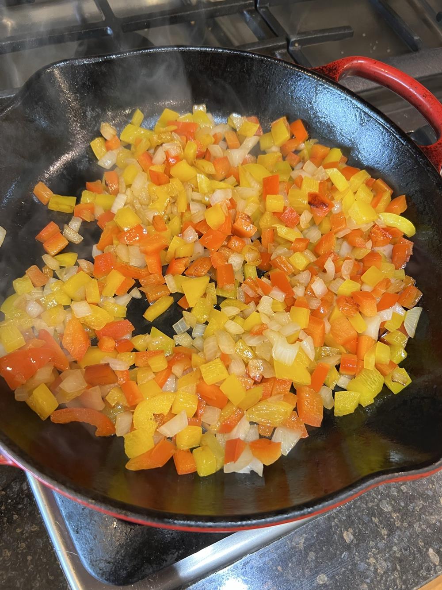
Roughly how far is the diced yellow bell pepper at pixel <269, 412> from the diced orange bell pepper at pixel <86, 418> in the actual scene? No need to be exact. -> 11 cm
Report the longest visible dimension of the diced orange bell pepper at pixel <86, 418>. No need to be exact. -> 4 cm
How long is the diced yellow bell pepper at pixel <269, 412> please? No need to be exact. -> 3 cm
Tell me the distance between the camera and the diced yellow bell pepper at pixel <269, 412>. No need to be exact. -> 41 cm
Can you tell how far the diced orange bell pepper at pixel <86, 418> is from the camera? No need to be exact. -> 41 cm
